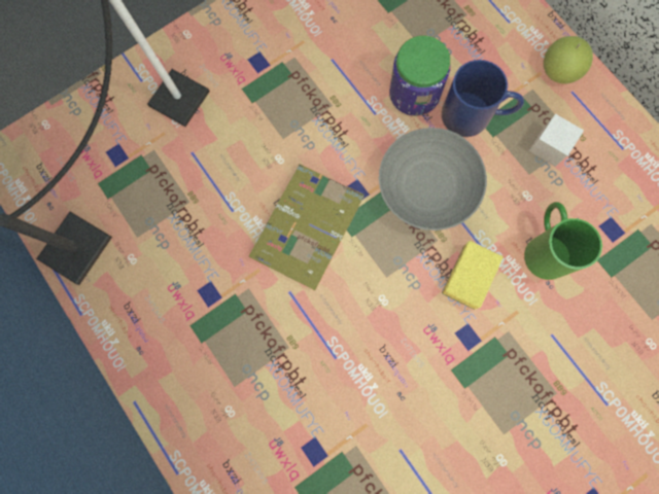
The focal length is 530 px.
Say the depth of the cube seen at column 556, row 140. Measure in millimeters. Number only.
818
How far away from the viewer does the jar seen at column 419, row 75 sit? Measure in millimeters. Number only.
783
Depth to the mug seen at column 566, row 244, please. Measure in millimeters. Number only.
823
Depth to point column 539, row 298, please. Measure in millimeters. Number only.
819
What's the distance from my viewpoint to point column 331, row 177? Measure in millimeters. Number only.
870
Estimate the distance that separates point column 287, row 212 and point column 311, row 219. Measure in millimeters. Number only.
40
